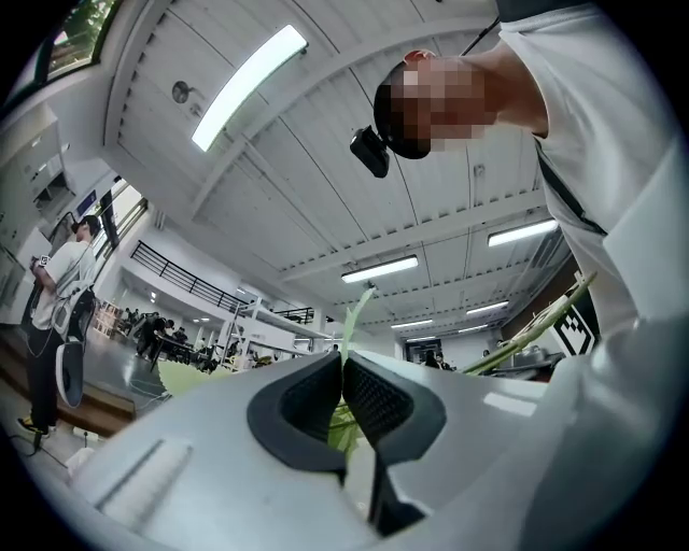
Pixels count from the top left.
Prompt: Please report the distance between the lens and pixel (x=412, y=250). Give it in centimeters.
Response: 247.7 centimeters

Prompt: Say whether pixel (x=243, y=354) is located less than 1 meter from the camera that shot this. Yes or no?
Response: no

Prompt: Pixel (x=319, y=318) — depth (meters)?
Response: 3.911 meters

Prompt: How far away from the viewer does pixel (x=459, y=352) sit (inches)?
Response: 170.3 inches

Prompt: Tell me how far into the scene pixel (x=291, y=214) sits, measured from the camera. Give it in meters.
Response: 2.046 meters

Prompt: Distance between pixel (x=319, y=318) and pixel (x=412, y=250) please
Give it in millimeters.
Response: 2665 millimeters

